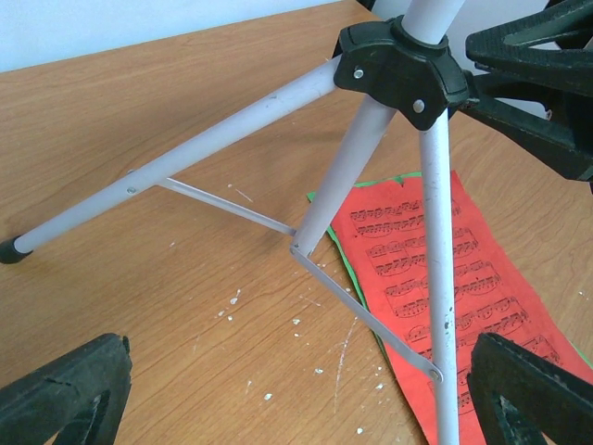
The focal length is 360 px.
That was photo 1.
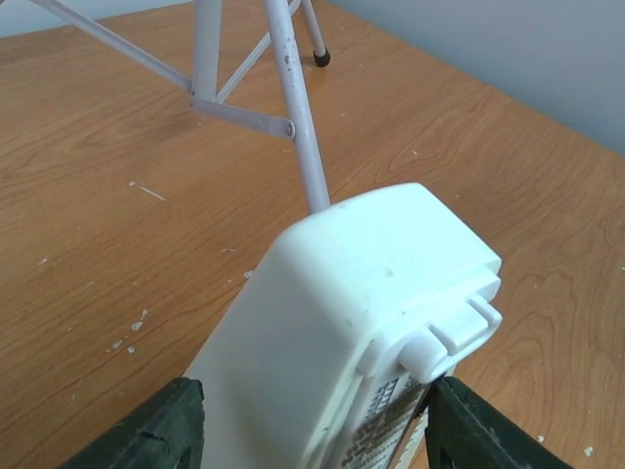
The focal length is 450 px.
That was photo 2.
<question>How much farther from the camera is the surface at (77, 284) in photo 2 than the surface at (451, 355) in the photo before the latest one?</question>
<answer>0.081 m</answer>
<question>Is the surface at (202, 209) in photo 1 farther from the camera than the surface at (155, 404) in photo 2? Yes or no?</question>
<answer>yes</answer>
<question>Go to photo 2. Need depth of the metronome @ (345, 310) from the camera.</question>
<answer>0.069 m</answer>
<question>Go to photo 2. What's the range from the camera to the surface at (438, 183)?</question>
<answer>0.439 m</answer>
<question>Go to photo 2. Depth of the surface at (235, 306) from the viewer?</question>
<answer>0.088 m</answer>
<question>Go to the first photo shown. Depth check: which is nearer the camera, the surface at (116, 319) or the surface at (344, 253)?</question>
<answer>the surface at (116, 319)</answer>
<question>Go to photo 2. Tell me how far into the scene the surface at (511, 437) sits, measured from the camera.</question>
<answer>0.065 m</answer>
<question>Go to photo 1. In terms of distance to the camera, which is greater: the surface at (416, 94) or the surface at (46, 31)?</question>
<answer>the surface at (46, 31)</answer>
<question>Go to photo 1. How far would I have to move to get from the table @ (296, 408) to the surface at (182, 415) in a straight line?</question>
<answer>0.089 m</answer>
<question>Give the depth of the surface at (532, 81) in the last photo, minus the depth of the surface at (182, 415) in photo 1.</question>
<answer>0.358 m</answer>
